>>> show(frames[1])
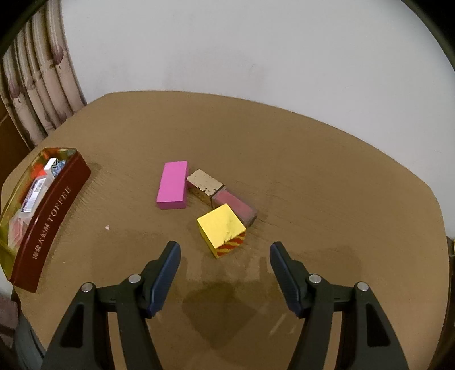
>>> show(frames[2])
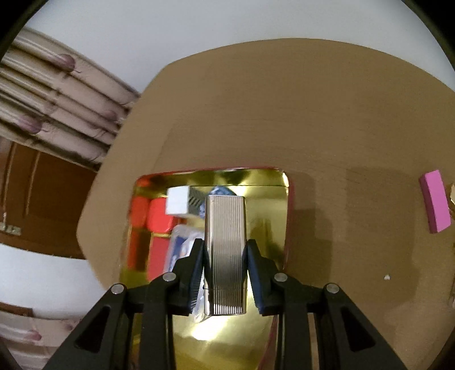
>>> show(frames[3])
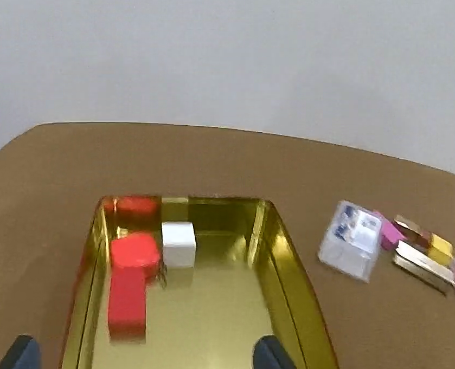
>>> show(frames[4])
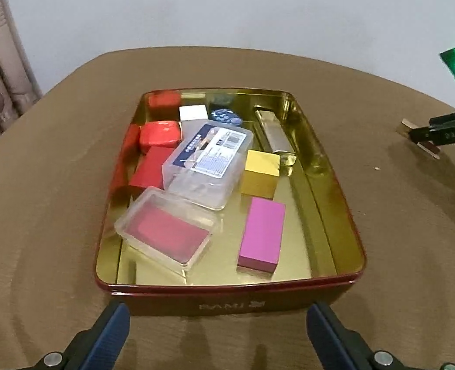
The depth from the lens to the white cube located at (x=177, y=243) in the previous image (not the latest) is 0.32 m.
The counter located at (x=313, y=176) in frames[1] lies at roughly 0.21 m from the camera.
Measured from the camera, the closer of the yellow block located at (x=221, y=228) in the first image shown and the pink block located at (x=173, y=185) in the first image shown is the yellow block.
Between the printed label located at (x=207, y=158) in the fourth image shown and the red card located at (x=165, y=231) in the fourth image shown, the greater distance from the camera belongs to the printed label.
